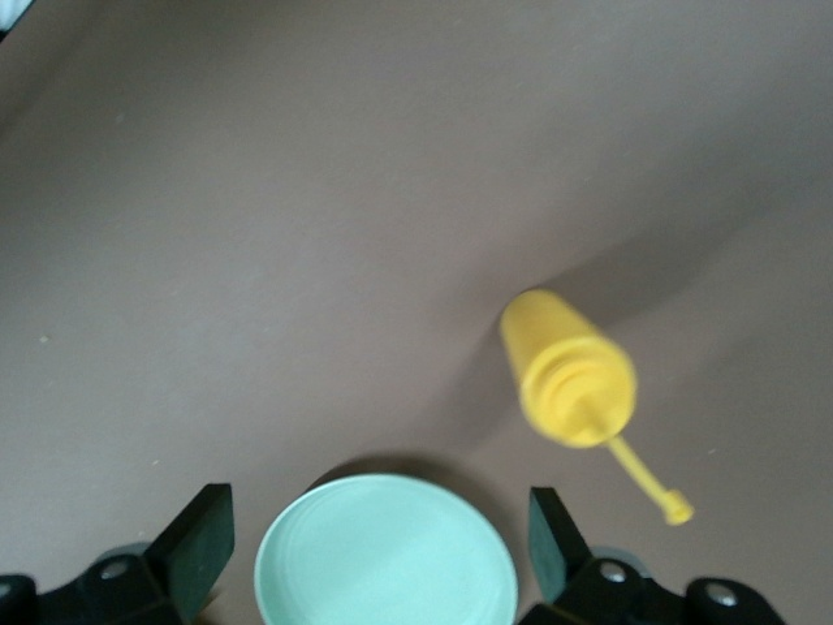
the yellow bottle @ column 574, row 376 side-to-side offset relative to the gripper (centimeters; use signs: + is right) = 7.4
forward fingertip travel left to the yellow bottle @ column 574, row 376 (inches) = 1.7
